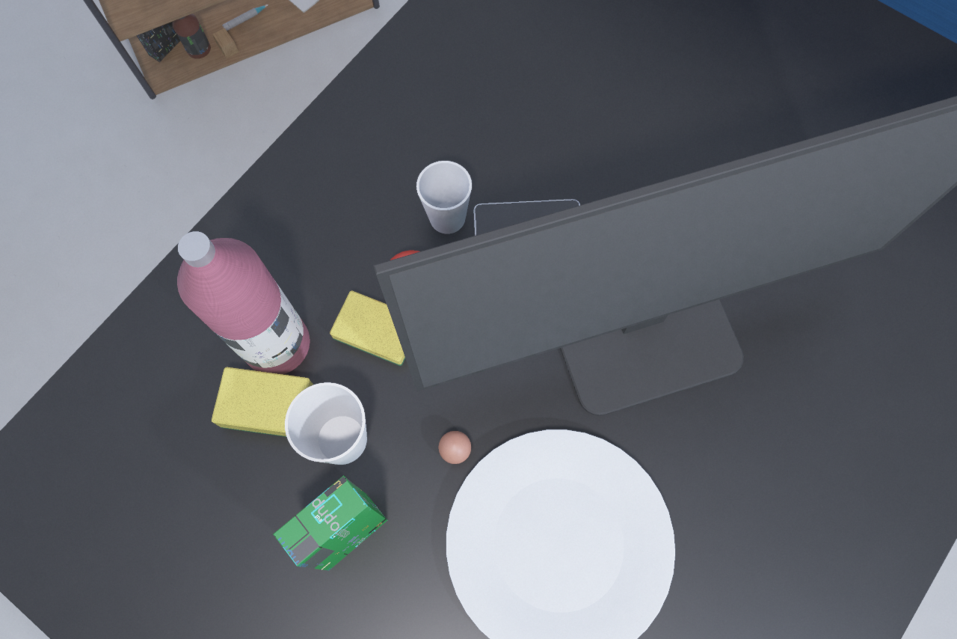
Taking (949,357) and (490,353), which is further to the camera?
(949,357)

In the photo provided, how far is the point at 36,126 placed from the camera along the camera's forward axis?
2.01 metres

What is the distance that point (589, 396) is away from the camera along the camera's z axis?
1.01 metres

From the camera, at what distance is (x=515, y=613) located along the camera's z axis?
36.83 inches

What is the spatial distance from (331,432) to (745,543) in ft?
1.70

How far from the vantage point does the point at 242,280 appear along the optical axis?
808mm

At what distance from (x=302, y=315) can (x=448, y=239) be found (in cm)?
21.9

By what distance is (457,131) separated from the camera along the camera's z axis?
1.15 metres

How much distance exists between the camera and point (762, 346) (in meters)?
1.04

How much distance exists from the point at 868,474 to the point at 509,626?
1.558 feet

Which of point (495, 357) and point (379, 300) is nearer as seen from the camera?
point (495, 357)

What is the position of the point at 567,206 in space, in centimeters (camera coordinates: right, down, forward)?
(12.1, -15.4, 110.2)

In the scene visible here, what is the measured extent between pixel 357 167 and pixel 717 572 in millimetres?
705

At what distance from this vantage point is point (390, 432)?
1014mm

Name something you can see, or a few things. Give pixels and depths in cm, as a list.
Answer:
- ball (454, 447): 96.7 cm

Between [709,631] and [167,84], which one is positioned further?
[167,84]

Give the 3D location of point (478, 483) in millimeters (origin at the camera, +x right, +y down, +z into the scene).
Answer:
(0, 197, 975)

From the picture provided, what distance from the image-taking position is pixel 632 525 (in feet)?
3.17
